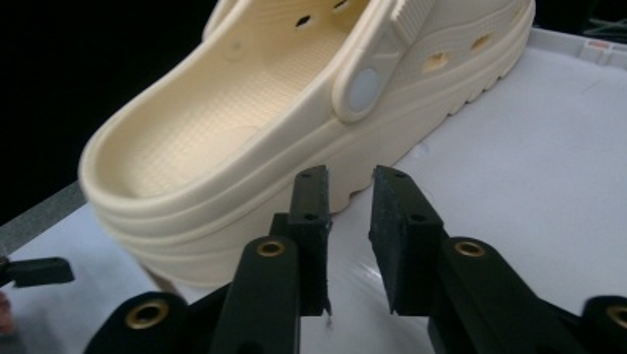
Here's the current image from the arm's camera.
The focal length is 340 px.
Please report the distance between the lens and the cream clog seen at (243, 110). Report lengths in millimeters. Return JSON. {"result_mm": 180}
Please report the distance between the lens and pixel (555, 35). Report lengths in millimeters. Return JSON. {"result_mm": 212}
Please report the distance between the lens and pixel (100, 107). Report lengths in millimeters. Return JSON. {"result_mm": 1157}
